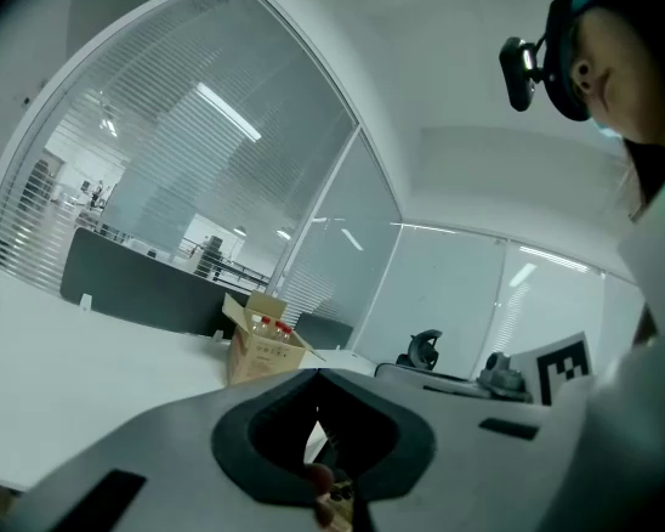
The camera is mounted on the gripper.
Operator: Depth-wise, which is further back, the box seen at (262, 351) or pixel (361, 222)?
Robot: I think pixel (361, 222).
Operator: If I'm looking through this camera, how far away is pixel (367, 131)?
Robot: That's 1254 millimeters.
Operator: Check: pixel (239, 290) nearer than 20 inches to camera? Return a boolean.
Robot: False
